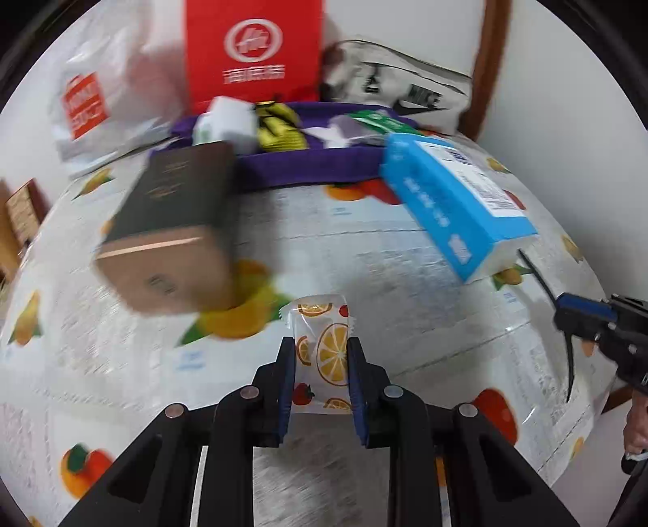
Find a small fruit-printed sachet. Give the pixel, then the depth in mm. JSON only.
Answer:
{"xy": [324, 345], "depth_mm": 113}

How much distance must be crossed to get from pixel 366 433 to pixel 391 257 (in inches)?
5.82

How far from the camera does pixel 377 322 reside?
15.5 cm

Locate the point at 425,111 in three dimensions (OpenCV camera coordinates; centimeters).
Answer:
(21.4, -34.3, 38.1)

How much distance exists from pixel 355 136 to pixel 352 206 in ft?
0.431

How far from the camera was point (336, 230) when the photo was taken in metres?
0.203

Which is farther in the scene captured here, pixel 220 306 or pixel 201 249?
pixel 220 306

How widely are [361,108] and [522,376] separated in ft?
1.476

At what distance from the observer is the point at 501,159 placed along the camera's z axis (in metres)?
0.507

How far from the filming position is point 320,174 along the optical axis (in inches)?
8.93

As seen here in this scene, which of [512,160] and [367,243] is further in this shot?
[512,160]

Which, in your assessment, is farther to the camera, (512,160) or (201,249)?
(512,160)

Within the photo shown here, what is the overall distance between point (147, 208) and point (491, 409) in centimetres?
25.0

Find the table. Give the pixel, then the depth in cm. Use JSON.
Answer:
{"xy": [365, 260], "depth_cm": 18.6}

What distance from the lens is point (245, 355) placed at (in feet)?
0.441

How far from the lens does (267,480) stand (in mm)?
94

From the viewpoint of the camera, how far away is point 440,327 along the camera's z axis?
0.512ft

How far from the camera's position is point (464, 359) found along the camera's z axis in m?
0.143

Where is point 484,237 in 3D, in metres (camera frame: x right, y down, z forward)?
(0.114, -0.031, 0.144)
